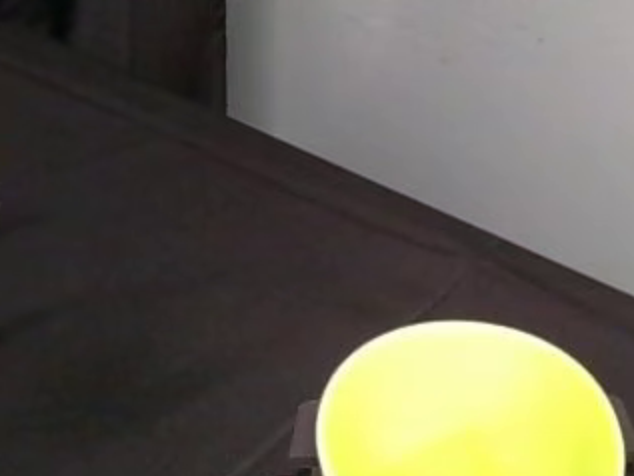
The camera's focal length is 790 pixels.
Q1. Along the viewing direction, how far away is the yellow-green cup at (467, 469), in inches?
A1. The camera is 7in from the yellow-green cup at (467, 469).

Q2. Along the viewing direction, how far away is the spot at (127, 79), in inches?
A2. The camera is 27in from the spot at (127, 79).

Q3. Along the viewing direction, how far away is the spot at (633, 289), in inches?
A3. The camera is 29in from the spot at (633, 289).

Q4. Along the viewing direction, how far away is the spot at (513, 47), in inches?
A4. The camera is 29in from the spot at (513, 47).

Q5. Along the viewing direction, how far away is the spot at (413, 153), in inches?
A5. The camera is 34in from the spot at (413, 153).

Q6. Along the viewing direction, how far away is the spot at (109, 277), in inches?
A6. The camera is 18in from the spot at (109, 277).

